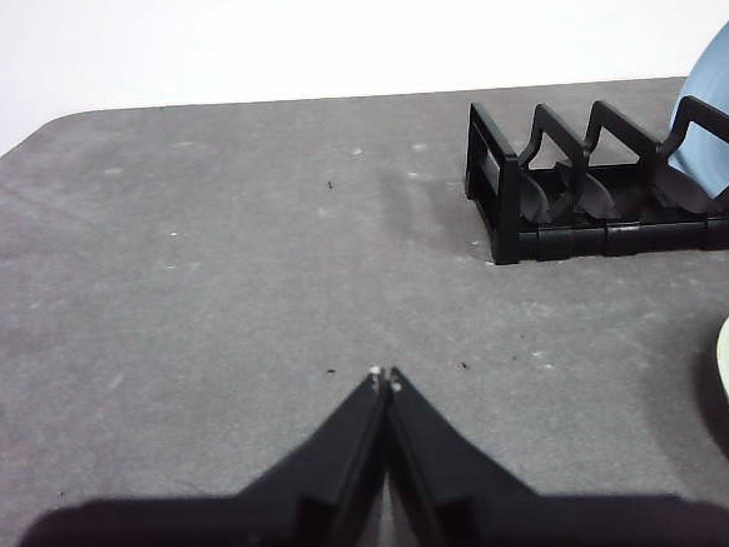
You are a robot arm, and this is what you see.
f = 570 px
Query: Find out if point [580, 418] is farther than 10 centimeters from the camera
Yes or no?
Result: Yes
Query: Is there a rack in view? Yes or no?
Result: Yes
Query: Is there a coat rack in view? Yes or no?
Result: No
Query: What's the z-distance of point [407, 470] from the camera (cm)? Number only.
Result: 9.0
